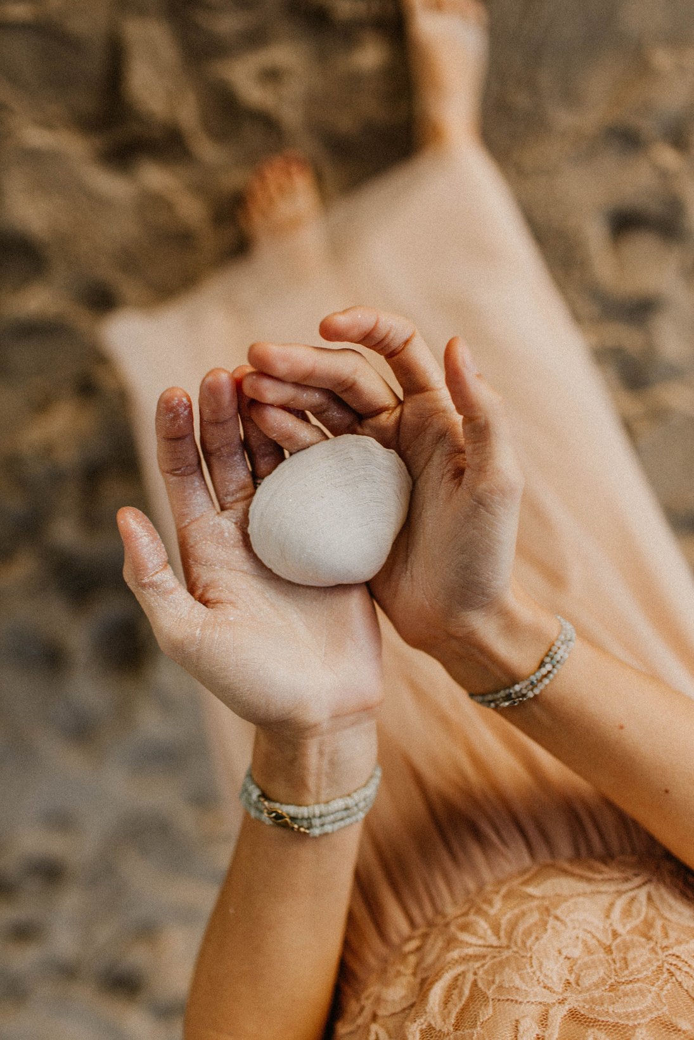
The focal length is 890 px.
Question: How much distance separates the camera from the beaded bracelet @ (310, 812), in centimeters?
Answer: Relative to the camera, the beaded bracelet @ (310, 812) sits at a depth of 41.4 centimeters.

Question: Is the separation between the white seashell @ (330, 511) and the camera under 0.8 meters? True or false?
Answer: true

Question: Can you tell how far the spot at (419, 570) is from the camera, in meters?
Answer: The range from the camera to the spot at (419, 570) is 0.401 meters.

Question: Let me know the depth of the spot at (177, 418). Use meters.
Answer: From where the picture was taken, the spot at (177, 418) is about 0.368 meters away.

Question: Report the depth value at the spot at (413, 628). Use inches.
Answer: In this image, the depth of the spot at (413, 628) is roughly 16.5 inches.

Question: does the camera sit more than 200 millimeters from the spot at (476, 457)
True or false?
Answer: true

